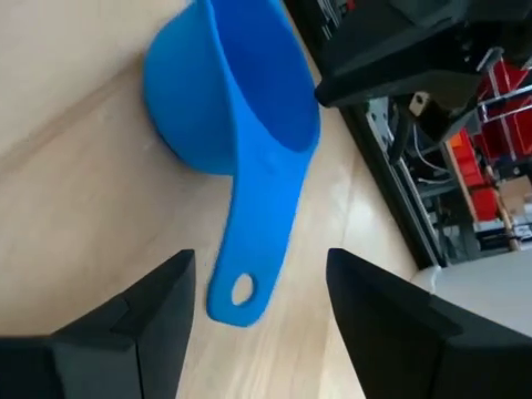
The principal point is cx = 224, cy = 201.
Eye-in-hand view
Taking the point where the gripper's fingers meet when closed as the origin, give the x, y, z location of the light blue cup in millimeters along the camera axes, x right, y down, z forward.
[-9, -48, -1]
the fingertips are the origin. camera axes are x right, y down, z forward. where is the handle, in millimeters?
[2, -26, 5]
